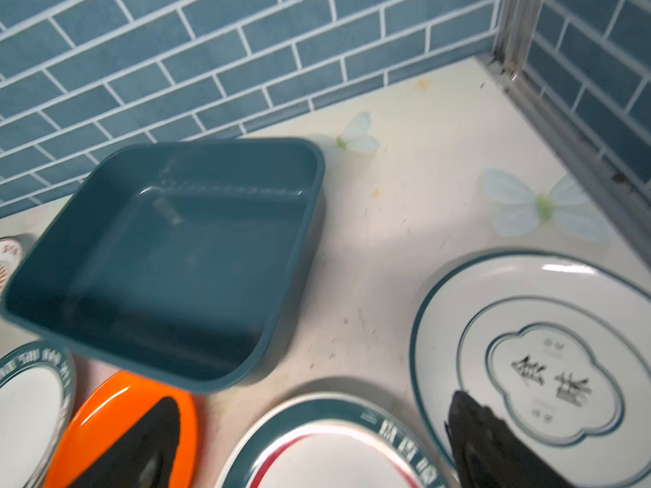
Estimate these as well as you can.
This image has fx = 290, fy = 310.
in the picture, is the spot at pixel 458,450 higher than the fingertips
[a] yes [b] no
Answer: b
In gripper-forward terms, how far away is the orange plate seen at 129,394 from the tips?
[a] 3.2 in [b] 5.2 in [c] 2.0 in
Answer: b
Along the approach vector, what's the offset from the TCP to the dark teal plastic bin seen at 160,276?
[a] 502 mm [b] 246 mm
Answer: b
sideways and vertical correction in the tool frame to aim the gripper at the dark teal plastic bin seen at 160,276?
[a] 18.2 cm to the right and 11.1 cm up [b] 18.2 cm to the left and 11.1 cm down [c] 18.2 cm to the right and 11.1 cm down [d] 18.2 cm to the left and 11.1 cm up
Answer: b
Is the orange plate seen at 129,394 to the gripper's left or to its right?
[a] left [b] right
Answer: a
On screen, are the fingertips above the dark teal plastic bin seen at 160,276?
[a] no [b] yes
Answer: a
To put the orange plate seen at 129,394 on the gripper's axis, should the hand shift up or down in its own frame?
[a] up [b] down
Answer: b
